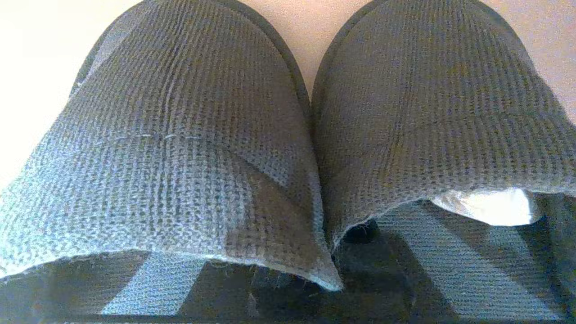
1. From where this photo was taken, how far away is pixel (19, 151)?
14.5 centimeters
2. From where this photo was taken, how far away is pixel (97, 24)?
15.0 centimeters
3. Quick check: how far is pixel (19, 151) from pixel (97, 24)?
7.6 centimeters
